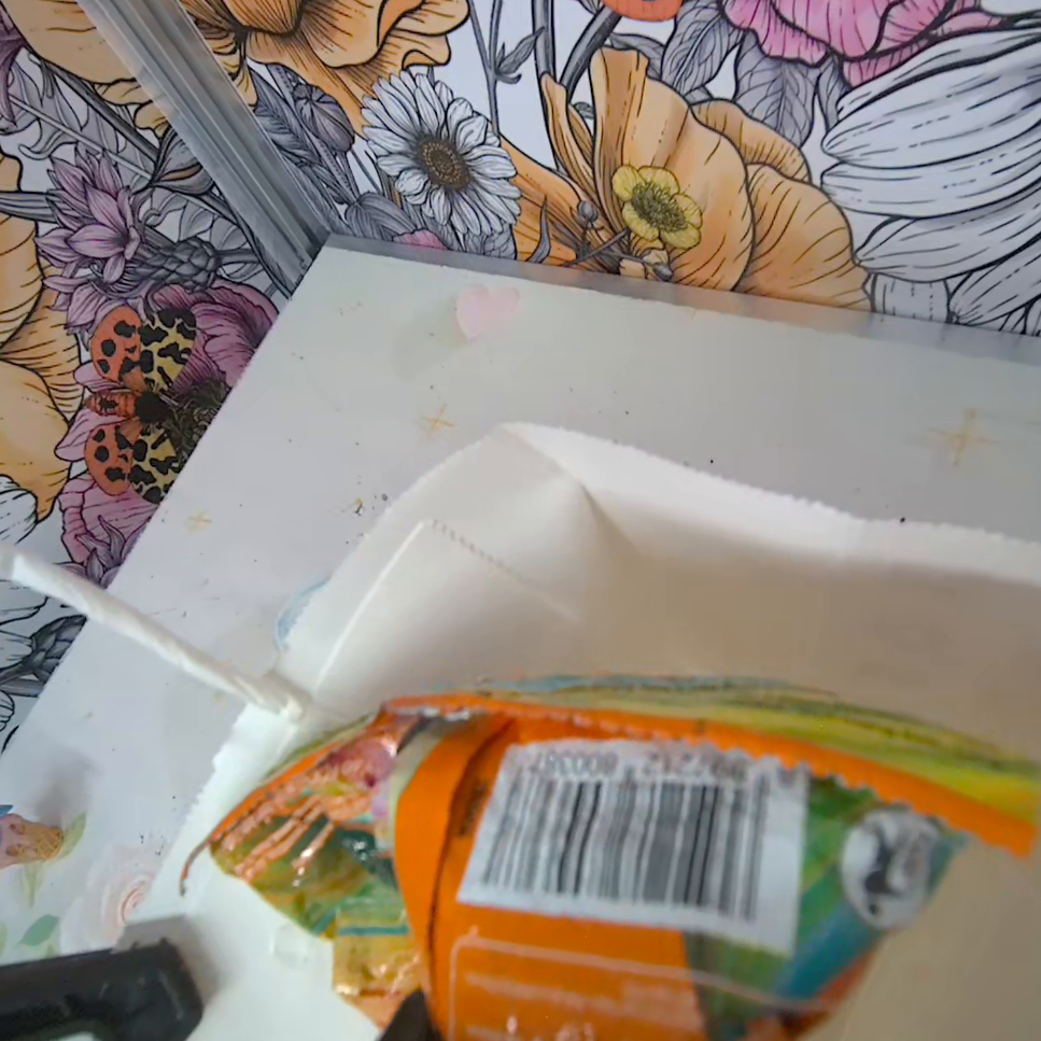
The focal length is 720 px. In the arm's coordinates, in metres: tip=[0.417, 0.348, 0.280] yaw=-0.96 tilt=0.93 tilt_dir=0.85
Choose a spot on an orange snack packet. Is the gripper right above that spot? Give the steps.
Orange snack packet: at (592, 1007)
Where the gripper would land: (556, 1032)
Offset right in the image ≈ 0.012 m
Offset up in the image ≈ 0.003 m
Image right, in the arm's axes = (cos(yaw), sin(yaw)) = (cos(-0.96), sin(-0.96)) = (0.574, -0.819)
Image up, in the arm's axes = (-sin(yaw), cos(yaw)) = (0.819, 0.574)
Move = offset right × image right + offset up × image up = 0.012 × (0.574, -0.819) + 0.003 × (0.819, 0.574) = (0.009, -0.008) m
Target = tip + move = (0.417, 0.348) + (0.009, -0.008) = (0.426, 0.340) m
Length of the move = √(0.009² + (-0.008)²) = 0.012 m
Lined up (within 0.02 m)? 0.012 < 0.02, so yes
